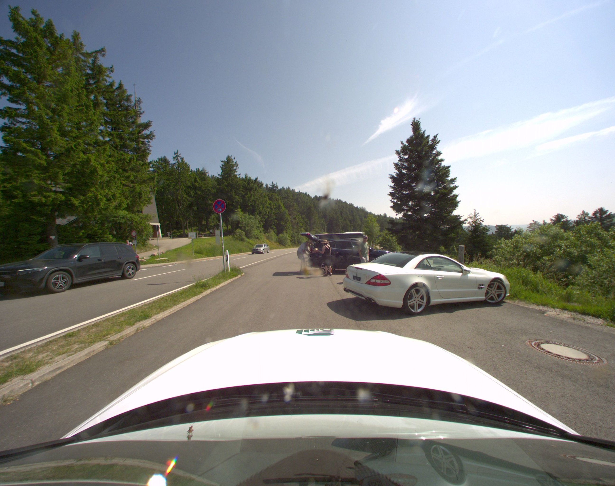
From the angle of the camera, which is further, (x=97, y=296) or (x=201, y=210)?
(x=201, y=210)

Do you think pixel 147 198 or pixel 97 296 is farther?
pixel 147 198

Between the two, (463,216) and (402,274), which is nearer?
(402,274)

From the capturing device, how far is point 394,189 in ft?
66.6

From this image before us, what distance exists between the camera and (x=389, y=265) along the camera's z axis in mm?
5178

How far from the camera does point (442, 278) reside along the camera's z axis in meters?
5.23

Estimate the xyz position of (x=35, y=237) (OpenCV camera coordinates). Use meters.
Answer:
(-19.69, -0.30, 16.39)

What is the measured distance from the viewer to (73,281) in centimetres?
816

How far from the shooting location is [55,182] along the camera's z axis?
16.6 m

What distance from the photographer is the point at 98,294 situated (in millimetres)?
7156

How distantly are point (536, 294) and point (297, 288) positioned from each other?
6677mm

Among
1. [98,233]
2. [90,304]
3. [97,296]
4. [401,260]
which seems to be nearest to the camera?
[401,260]

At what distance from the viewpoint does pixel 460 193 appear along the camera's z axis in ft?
60.3

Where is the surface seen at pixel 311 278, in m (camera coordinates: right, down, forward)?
(-0.02, 1.48, 9.24)

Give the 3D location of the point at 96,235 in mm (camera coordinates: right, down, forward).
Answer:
(-20957, -578, 22405)

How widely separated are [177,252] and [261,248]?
11113mm

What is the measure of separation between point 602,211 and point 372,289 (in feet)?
370

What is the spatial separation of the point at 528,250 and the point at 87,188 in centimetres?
3404

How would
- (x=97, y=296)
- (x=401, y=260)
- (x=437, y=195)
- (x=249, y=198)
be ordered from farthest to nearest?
(x=249, y=198), (x=437, y=195), (x=97, y=296), (x=401, y=260)

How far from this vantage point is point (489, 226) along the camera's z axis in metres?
26.0

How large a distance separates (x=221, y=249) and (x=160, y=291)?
28.2 m

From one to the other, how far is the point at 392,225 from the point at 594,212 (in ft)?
329

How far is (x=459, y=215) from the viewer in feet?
56.5
